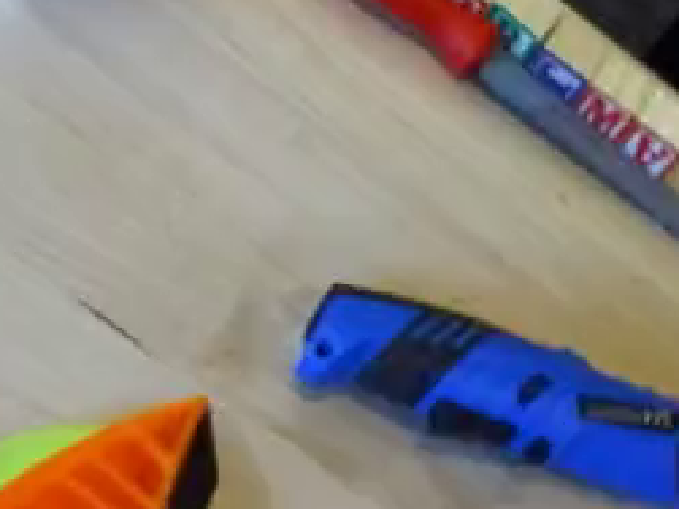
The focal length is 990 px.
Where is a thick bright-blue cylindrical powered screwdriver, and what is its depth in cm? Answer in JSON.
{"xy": [493, 399], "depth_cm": 37.8}
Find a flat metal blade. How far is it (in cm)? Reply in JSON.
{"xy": [607, 158], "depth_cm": 49.6}
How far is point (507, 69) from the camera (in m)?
0.487
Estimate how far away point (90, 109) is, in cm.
39.8
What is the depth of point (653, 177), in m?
0.502
